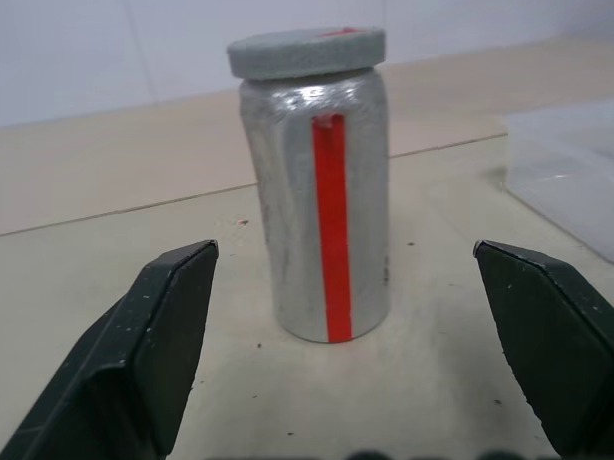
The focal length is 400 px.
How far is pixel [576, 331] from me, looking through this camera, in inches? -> 2.6 inches
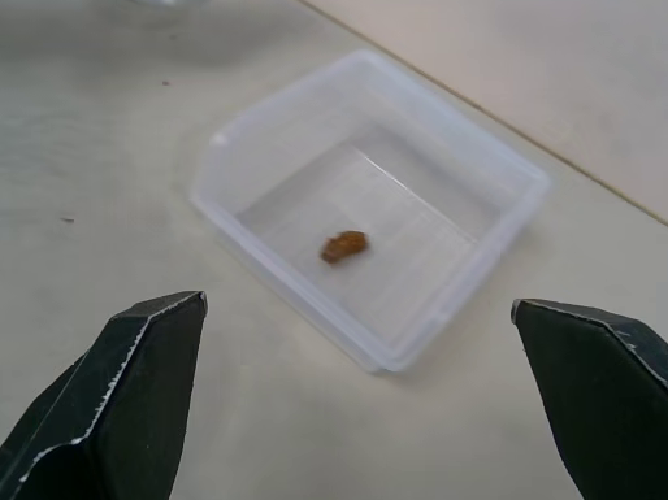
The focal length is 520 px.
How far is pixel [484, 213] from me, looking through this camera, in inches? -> 9.8 inches
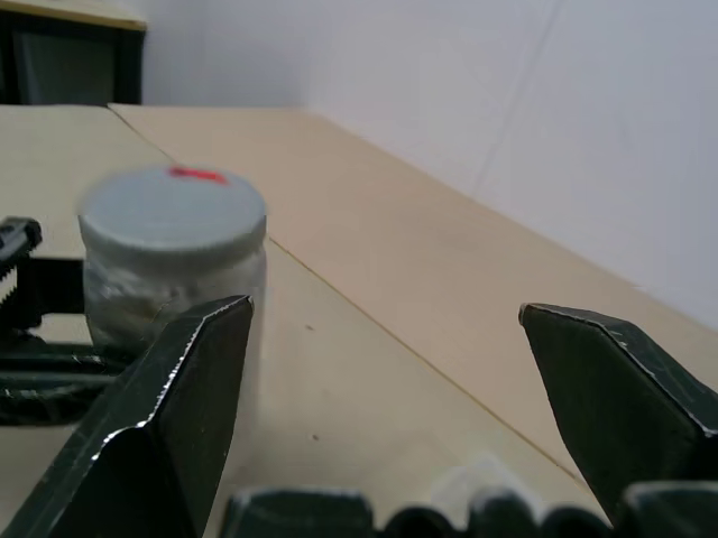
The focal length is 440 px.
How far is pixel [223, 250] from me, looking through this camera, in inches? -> 4.7 inches
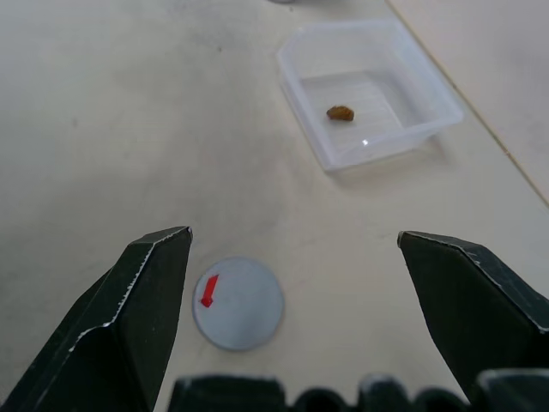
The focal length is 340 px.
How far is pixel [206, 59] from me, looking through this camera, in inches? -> 10.1 inches
